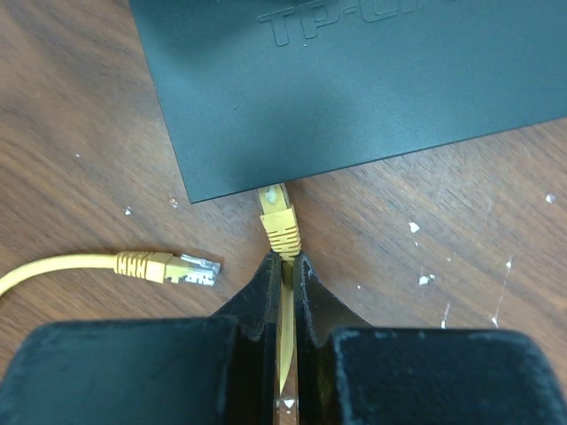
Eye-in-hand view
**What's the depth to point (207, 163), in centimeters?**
Point (207, 163) sits about 12.2 cm away.

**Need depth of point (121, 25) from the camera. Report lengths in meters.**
That's 0.138 m.

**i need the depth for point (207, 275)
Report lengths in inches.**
Close to 6.2 in.

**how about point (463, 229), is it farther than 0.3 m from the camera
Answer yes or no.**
No

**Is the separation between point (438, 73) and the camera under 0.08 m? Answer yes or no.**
No

